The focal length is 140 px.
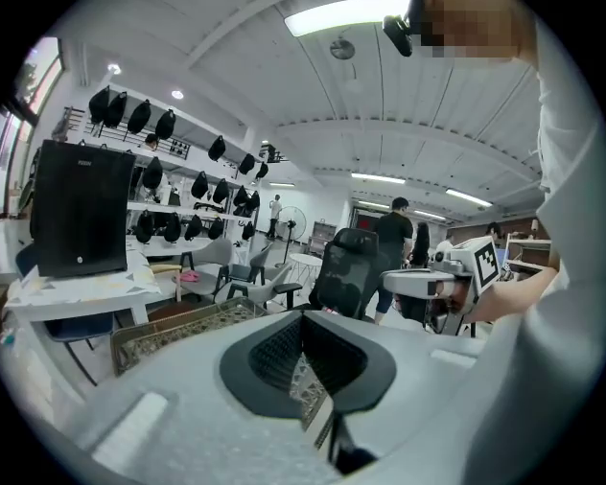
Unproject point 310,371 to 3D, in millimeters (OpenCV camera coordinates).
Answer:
(26, 435, 394)

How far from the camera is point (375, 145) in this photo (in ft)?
7.666

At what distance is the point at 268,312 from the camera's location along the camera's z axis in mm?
648

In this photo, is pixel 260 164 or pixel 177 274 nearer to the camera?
pixel 177 274

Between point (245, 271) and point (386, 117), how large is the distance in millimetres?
2915

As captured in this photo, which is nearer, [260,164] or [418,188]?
[260,164]

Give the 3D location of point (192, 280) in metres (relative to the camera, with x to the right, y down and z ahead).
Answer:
(-0.951, 0.330, 1.047)

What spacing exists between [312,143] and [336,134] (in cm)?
69.7

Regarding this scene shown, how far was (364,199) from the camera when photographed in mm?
5002

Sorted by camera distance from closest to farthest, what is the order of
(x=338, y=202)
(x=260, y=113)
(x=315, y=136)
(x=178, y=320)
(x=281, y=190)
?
1. (x=178, y=320)
2. (x=260, y=113)
3. (x=315, y=136)
4. (x=338, y=202)
5. (x=281, y=190)

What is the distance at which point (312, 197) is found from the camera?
5.255 meters

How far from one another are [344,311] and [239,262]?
5.192ft

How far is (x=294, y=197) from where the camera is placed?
553.0cm

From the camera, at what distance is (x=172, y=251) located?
1.098 meters

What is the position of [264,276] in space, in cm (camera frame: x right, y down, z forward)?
(-37.6, 33.1, 135.9)

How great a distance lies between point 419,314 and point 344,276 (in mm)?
884

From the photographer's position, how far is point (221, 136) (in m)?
1.163

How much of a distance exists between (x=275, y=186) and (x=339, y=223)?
3061mm

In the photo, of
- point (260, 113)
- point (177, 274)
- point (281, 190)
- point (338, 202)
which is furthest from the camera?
point (281, 190)

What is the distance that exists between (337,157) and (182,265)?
12.428 feet

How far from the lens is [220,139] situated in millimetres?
1147

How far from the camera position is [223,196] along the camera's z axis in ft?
4.578

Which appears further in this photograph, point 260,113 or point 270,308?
point 260,113
